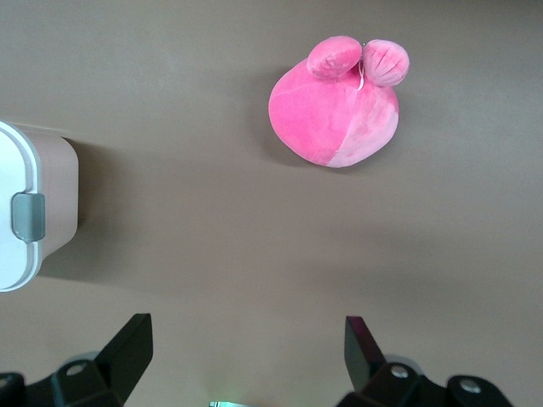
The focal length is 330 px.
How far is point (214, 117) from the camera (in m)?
0.547
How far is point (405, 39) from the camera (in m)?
0.516
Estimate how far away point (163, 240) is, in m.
0.594
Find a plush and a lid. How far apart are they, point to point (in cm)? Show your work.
Plush: at (333, 108), depth ≈ 40.0 cm
Lid: at (21, 199), depth ≈ 42.6 cm
Difference in the image plane ≈ 41.7 cm
Depth difference = 42.6 − 40.0 = 2.6 cm
Distance = √(difference in the image plane² + depth difference²) = √(41.7² + 2.6²) = 41.8 cm
